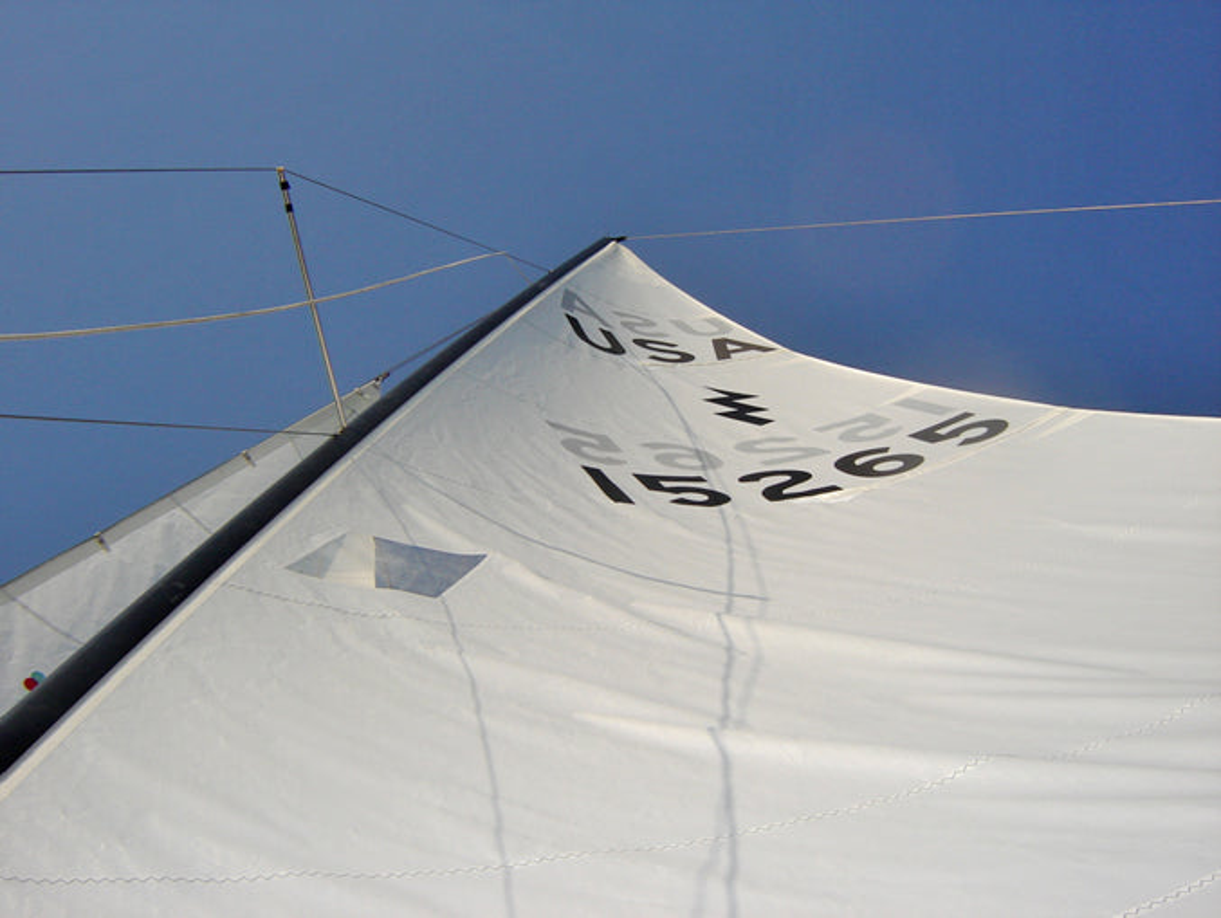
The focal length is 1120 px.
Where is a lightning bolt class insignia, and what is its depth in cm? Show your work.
Pixel: (738, 406)
Edge pixels: (709, 388), (771, 422)
Size in the image = sqrt((771 - 709)^2 + (422 - 388)^2) = 71 px
Actual size: about 25.0 cm
Distance from the camera = focal length * actual size / size in the image = 1120 * 25.0 / 71 = 394.4 cm
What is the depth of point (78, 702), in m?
1.826
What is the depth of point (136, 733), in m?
1.807
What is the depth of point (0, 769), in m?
1.716
